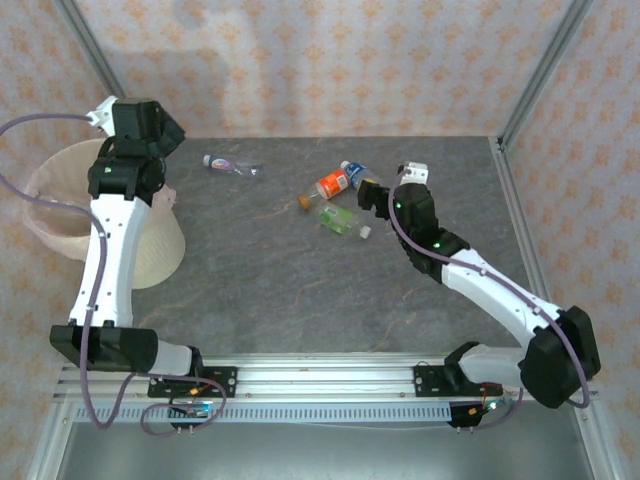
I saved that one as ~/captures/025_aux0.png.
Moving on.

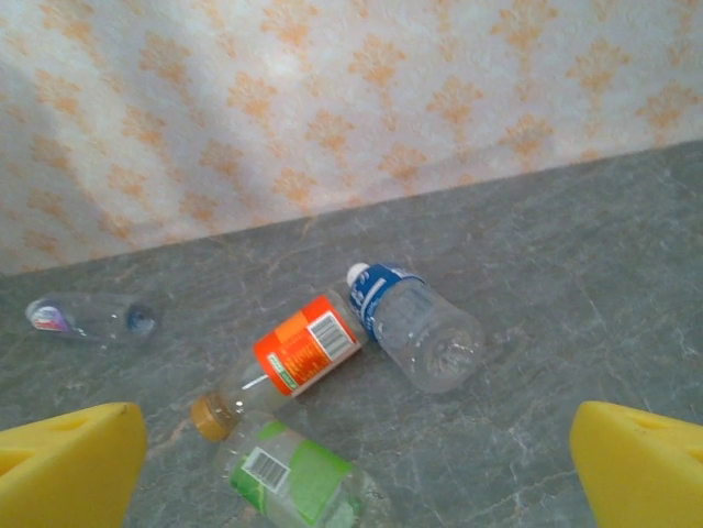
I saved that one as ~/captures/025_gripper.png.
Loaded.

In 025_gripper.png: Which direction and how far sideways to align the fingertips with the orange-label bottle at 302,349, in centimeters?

4.4 centimetres to the left

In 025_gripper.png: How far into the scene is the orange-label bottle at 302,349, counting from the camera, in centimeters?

around 35.0 centimetres

